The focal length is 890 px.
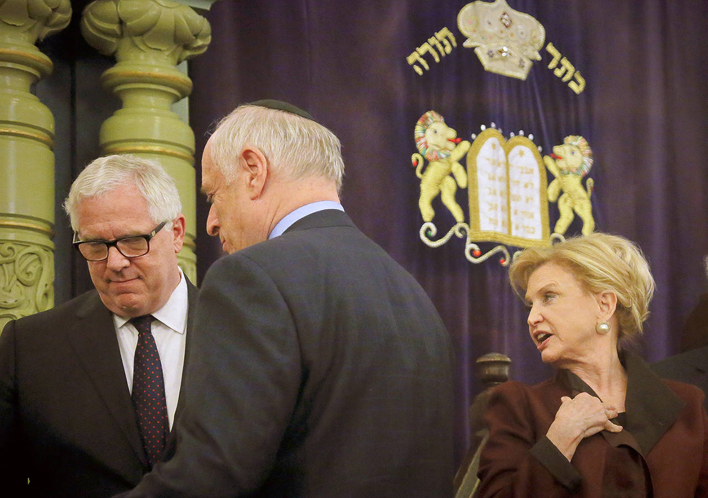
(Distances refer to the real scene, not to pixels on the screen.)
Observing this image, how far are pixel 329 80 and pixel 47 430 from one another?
2.92 meters

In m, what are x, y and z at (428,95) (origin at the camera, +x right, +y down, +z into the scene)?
(0.43, -0.87, 5.03)

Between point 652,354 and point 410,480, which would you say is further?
point 652,354

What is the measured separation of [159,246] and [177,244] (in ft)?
0.34

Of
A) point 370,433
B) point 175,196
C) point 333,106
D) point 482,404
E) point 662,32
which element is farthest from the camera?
point 662,32

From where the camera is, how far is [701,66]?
5.77 meters

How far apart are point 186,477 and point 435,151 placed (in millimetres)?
3693

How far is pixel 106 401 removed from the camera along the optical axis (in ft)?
7.36

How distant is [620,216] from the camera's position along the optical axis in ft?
17.8

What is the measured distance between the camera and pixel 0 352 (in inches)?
92.6

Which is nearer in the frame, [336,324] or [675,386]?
[336,324]

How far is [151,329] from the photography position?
243cm

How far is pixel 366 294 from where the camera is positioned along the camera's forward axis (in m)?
1.67

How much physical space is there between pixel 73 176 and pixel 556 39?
3.01 m

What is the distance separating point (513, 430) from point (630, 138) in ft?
10.9

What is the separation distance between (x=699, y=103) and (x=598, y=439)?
3.76 metres

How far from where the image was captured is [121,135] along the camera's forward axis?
3.84 m

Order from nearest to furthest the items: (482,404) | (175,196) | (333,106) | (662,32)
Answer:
(175,196) → (482,404) → (333,106) → (662,32)

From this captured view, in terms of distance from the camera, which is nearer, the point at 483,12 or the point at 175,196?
the point at 175,196

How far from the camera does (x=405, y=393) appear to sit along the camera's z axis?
5.43ft

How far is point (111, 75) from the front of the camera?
3.92m

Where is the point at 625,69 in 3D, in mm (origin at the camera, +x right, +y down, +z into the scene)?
(1706, -1125, 5562)

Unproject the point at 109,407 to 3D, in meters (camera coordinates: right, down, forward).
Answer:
(-0.62, 0.40, 2.23)
